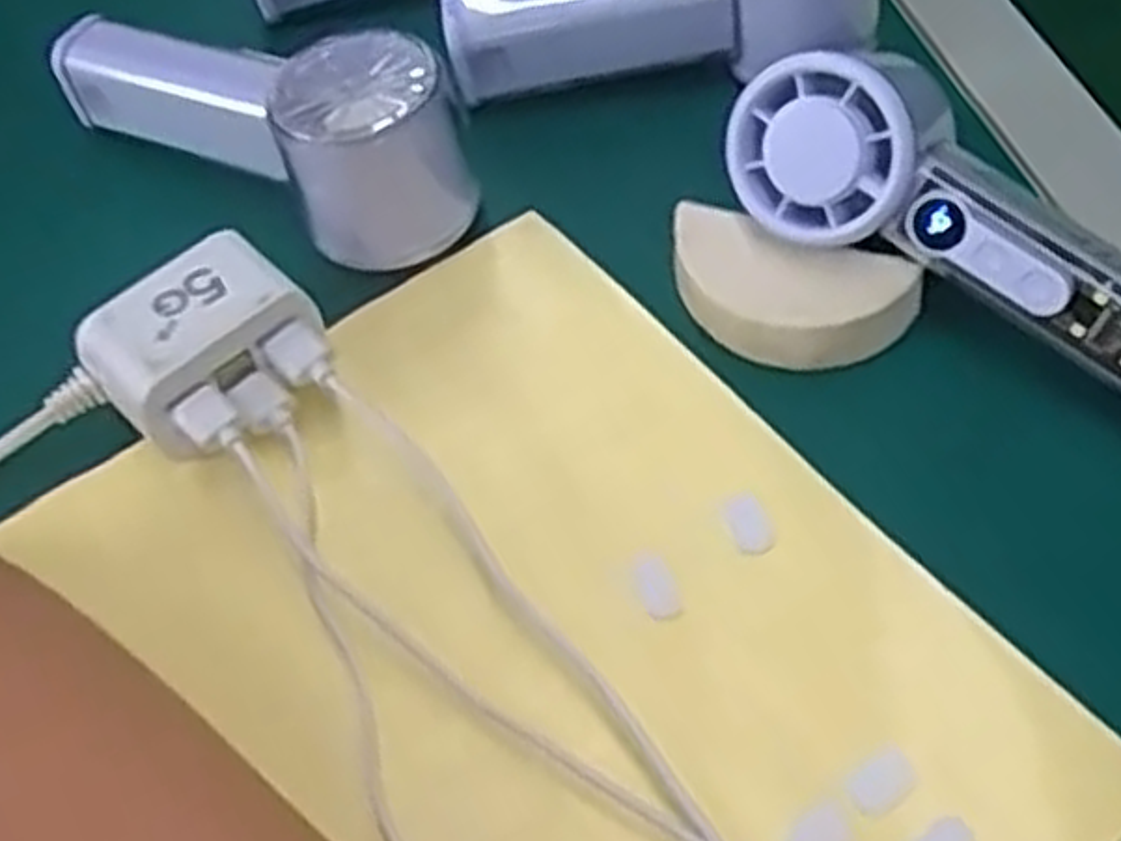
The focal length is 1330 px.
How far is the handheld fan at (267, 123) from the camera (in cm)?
44.7
